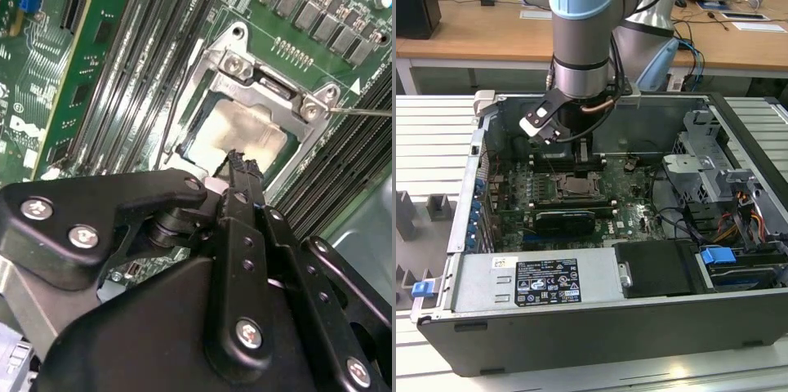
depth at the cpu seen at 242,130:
17cm
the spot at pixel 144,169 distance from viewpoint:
19cm
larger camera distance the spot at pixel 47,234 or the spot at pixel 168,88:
the spot at pixel 168,88
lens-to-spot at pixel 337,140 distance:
17cm
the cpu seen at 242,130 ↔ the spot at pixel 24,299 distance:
13cm
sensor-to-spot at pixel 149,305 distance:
7cm
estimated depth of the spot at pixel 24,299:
7cm
